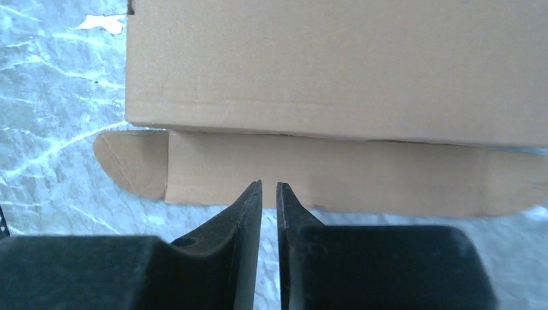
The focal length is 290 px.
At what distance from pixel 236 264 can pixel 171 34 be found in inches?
5.60

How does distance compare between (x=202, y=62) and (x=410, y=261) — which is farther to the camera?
(x=202, y=62)

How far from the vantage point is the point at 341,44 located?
0.533ft

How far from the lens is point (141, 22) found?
0.533ft

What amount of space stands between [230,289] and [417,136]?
0.146m

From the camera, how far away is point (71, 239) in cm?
3.4

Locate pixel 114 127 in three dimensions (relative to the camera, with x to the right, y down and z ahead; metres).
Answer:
(-0.127, -0.022, 0.233)

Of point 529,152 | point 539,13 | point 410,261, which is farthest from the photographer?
point 529,152

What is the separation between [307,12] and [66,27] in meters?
0.193

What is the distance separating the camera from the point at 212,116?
16.7cm

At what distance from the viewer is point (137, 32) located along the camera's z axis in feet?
0.535

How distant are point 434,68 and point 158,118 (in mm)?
161

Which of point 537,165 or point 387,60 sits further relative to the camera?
point 537,165

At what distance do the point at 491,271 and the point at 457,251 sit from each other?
0.914 ft

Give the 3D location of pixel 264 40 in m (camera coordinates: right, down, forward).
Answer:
(-0.005, -0.065, 0.163)

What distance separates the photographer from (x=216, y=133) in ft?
0.759

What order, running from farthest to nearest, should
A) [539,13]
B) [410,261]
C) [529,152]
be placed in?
[529,152] → [539,13] → [410,261]

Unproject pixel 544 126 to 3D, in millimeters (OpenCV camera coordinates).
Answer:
(159, -17, 165)

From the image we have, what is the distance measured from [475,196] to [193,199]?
23.2 cm

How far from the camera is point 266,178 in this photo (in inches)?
9.22

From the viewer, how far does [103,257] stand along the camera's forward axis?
33mm

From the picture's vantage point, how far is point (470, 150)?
9.04 inches

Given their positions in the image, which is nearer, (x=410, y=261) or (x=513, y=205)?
(x=410, y=261)
